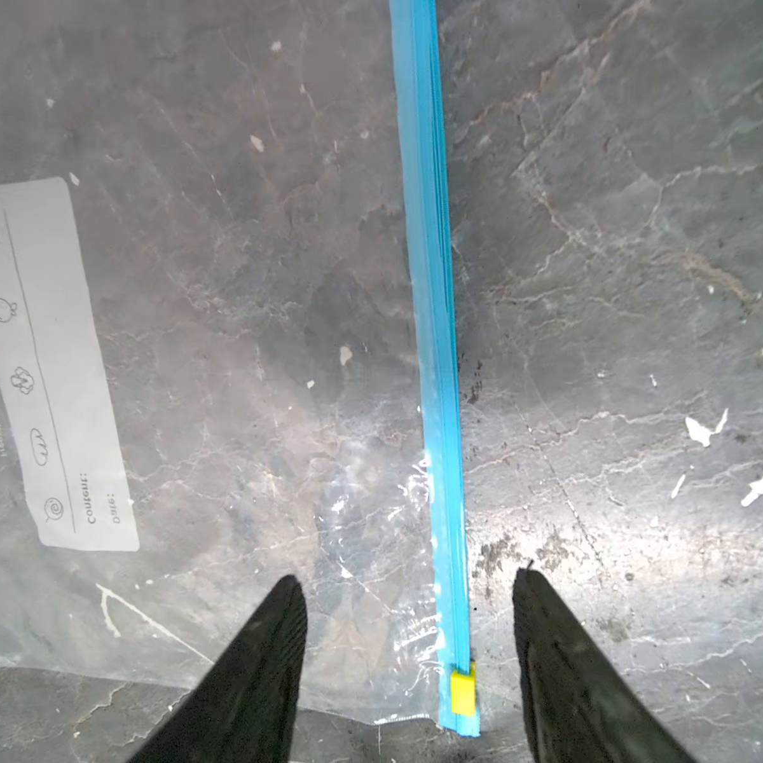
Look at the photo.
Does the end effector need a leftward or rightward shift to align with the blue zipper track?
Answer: Right.
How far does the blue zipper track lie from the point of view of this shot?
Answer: 0.15 m.
